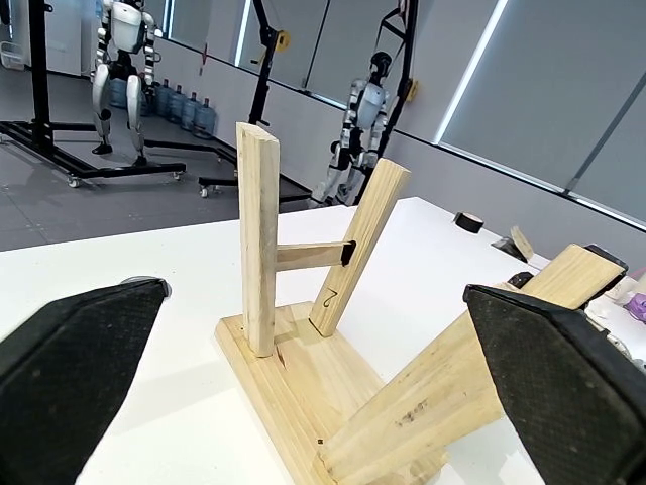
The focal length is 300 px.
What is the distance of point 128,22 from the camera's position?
6.757 feet

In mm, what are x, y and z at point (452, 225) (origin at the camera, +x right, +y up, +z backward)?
(503, 151, -1186)

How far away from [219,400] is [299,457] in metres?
0.094

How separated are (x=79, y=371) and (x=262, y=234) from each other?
0.175 m

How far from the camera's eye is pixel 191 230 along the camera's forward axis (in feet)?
1.743

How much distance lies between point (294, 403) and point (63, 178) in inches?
97.53

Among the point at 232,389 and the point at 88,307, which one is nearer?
the point at 88,307

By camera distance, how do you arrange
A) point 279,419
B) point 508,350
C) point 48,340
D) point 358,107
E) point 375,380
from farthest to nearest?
1. point 358,107
2. point 375,380
3. point 279,419
4. point 508,350
5. point 48,340

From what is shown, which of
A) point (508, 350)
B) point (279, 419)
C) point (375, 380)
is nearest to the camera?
point (508, 350)

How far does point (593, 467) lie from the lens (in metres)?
0.051

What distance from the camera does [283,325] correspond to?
1.182 ft

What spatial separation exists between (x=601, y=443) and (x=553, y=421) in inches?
0.45

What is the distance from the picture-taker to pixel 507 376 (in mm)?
77

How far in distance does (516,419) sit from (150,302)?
10.2 cm

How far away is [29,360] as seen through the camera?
2.04 inches

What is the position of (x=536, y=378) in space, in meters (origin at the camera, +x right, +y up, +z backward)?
(0.046, -0.025, -0.067)

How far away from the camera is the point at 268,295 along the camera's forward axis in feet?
0.887

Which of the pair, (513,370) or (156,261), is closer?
(513,370)

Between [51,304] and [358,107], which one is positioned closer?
[51,304]

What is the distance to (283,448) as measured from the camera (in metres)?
0.245

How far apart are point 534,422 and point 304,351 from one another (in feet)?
0.946

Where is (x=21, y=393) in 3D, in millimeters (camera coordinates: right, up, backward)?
(-50, -21, -50)

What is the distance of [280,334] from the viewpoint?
0.348m
